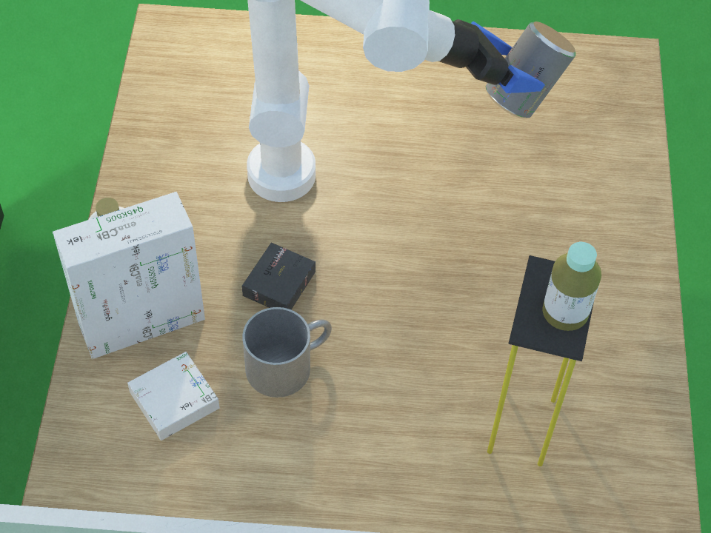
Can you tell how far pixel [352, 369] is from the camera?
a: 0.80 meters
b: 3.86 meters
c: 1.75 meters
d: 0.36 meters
c

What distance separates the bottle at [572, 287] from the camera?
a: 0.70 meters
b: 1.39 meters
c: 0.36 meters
b

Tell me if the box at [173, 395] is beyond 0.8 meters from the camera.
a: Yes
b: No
a

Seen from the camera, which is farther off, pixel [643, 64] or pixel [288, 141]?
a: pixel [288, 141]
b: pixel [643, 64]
b

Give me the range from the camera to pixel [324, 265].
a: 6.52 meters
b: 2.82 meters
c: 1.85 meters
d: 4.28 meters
c

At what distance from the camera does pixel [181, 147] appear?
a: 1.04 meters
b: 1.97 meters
b

